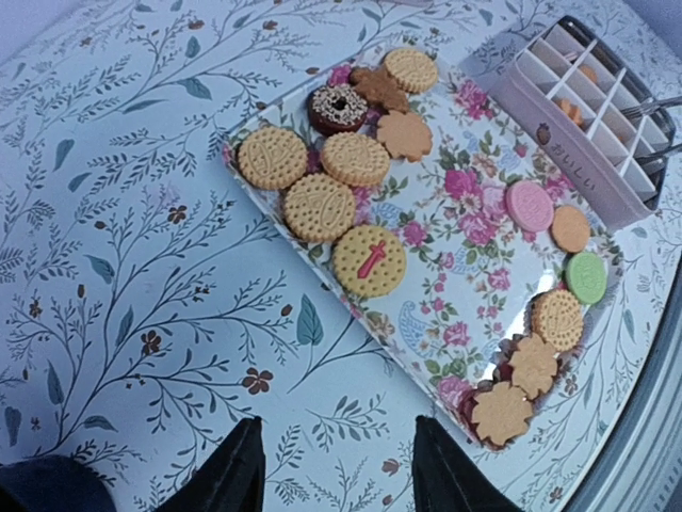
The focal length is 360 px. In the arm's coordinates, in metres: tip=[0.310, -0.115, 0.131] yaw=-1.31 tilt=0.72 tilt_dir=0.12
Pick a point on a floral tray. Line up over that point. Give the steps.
Floral tray: at (474, 274)
Going straight down, the gripper lands at: (313, 387)
Offset right in the picture ~ 0.113 m
Offset up in the picture ~ 0.074 m
Picture right, in the arm's axes = (cos(yaw), sin(yaw)) = (cos(-1.31), sin(-1.31)) = (0.258, -0.966)
Picture up, in the arm's axes = (-sin(yaw), cos(yaw)) = (0.966, 0.258)
Move = offset right * picture right + offset up * picture up = 0.113 * (0.258, -0.966) + 0.074 * (0.966, 0.258) = (0.101, -0.090) m
Goal = tip + move = (0.310, -0.115) + (0.101, -0.090) = (0.411, -0.205) m
Distance to move = sqrt(0.101**2 + (-0.090)**2) = 0.135 m
Lined up already (within 0.02 m)? 0.135 >= 0.02, so no
